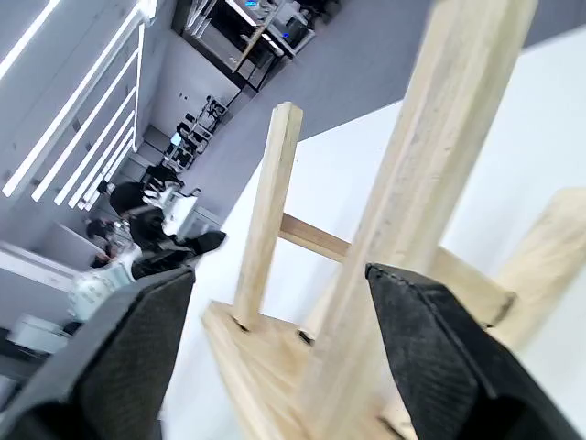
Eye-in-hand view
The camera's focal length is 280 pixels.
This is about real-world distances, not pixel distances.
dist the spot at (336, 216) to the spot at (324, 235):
7 in
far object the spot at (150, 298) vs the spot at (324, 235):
The spot at (324, 235)
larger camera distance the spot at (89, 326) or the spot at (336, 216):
The spot at (336, 216)
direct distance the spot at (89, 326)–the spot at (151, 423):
1 in
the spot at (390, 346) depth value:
3 in
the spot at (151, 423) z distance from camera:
3 in
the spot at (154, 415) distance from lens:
3 in
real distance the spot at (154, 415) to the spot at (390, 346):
3 in
